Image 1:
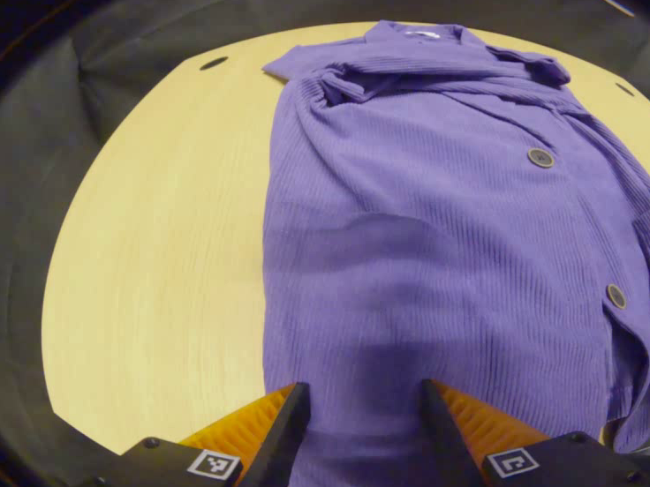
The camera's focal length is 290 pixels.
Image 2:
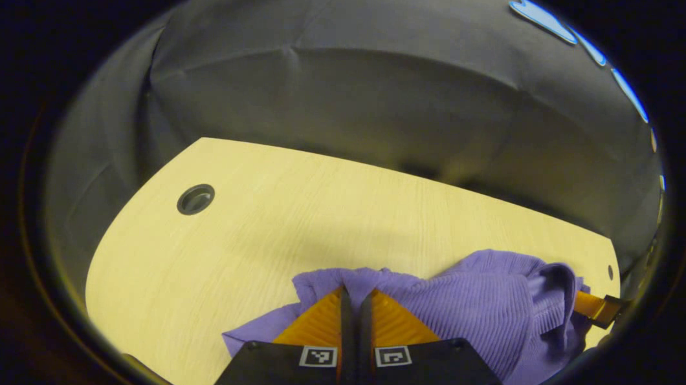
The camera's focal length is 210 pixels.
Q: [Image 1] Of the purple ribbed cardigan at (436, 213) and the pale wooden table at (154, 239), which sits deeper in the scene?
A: pale wooden table
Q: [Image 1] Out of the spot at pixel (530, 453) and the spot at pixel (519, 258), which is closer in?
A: spot at pixel (530, 453)
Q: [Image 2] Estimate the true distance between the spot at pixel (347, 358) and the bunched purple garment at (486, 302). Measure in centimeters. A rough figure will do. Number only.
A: 14
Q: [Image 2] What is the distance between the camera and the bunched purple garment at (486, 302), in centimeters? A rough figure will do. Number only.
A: 12
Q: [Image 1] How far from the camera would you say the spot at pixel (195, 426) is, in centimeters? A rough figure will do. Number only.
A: 13
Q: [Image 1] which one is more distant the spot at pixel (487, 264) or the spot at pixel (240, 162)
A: spot at pixel (240, 162)
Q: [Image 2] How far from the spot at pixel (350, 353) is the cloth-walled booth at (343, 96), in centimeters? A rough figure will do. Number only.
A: 29
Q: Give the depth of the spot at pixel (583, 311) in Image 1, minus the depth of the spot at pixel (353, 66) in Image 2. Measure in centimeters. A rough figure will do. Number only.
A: -10
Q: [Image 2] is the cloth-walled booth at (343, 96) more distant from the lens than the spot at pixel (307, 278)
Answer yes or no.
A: Yes
